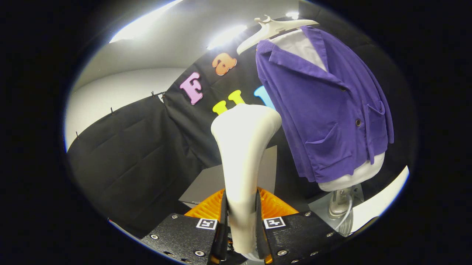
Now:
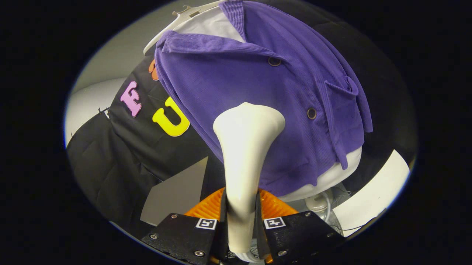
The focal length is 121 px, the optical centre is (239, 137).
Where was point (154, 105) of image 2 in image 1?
[216, 96]
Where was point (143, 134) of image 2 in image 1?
[200, 118]
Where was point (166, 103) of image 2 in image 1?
[230, 97]
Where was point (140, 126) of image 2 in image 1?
[198, 113]
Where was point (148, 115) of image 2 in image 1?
[208, 105]
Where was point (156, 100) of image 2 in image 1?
[219, 93]
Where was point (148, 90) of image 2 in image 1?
[211, 82]
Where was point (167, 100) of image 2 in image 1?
[231, 94]
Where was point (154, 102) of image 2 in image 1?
[216, 94]
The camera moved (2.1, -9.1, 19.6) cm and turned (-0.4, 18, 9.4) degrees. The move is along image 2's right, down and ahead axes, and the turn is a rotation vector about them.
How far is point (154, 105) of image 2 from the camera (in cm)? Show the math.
In image 1: (216, 96)
Lens distortion: too large to triangulate
Depth ≈ 61.8 cm
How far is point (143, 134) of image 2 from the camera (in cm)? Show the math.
In image 1: (200, 118)
Lens distortion: too large to triangulate
Depth ≈ 68.6 cm
